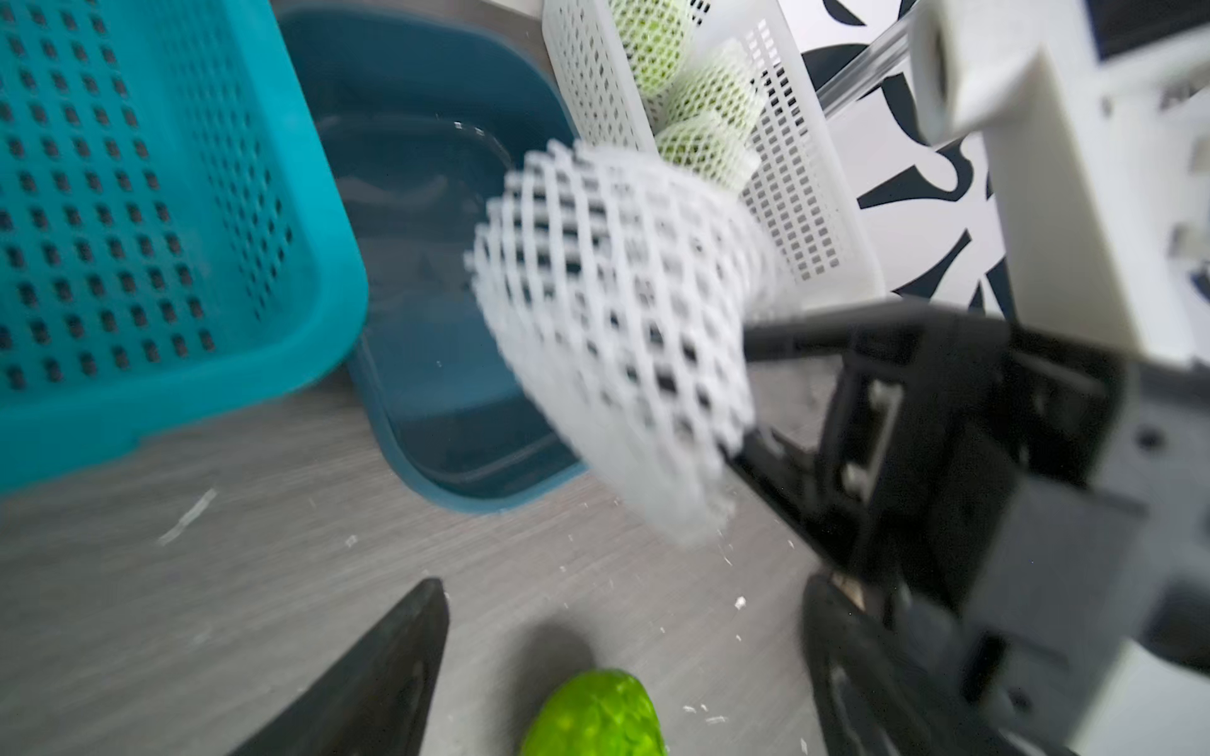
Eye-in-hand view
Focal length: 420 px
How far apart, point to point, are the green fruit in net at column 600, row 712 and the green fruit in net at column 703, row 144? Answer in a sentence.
The green fruit in net at column 600, row 712 and the green fruit in net at column 703, row 144 are 34.4 cm apart.

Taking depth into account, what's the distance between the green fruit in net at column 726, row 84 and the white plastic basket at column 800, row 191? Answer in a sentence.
The segment joining the green fruit in net at column 726, row 84 and the white plastic basket at column 800, row 191 has a length of 12.6 cm.

